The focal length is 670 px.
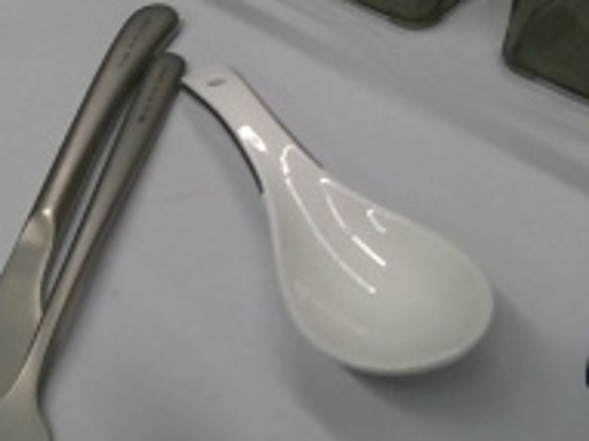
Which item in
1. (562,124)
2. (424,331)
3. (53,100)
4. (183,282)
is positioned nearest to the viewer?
(424,331)

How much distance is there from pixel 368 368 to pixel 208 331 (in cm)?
4.6

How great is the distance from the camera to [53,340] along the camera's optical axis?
0.165 meters

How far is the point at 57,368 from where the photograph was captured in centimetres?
16.1

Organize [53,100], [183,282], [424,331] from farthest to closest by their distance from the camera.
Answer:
[53,100] > [183,282] > [424,331]

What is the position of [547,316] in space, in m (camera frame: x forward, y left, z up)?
(0.165, -0.057, -0.022)

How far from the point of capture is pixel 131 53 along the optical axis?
0.228 metres

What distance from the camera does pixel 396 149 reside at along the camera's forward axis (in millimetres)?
201

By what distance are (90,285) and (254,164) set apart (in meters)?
0.055

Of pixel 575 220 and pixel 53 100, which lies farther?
pixel 53 100

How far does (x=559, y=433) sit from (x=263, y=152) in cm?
9.6

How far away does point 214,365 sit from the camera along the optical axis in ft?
0.525

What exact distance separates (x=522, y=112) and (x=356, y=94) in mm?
49

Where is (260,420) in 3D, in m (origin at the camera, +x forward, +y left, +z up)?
(0.151, 0.008, -0.045)

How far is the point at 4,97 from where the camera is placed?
228 millimetres

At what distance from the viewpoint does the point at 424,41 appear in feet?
0.756

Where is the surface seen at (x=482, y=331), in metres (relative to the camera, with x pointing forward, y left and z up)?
(0.141, -0.037, -0.022)

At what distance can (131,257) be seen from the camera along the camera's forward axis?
0.594 ft

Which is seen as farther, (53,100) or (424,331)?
(53,100)

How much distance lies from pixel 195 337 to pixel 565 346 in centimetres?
8.4

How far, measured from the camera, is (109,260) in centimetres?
18.1

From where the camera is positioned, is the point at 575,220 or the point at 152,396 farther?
the point at 575,220

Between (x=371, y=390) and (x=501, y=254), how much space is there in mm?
50
